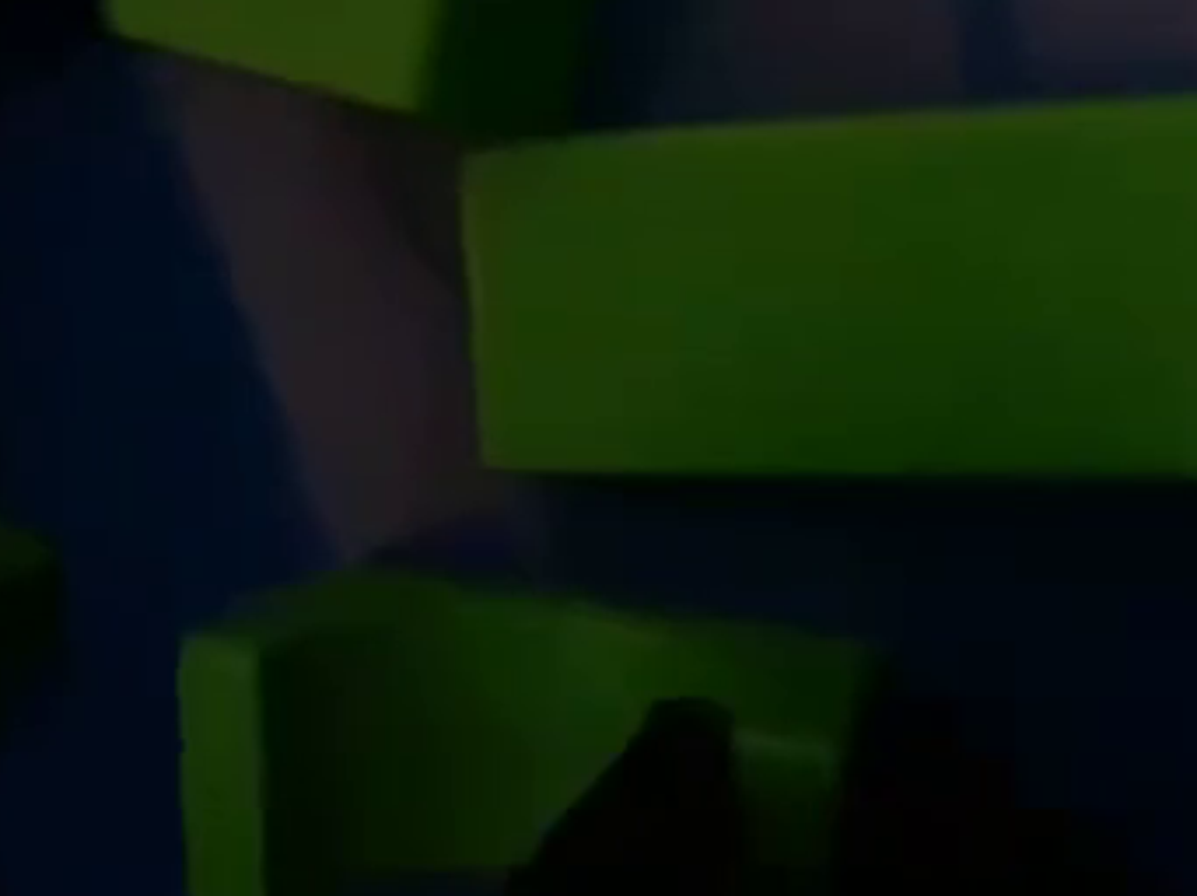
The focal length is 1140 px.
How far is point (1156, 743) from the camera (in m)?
0.104
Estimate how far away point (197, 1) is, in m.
0.092
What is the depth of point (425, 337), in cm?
11.3
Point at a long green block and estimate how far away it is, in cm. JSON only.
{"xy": [411, 12], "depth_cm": 8.7}
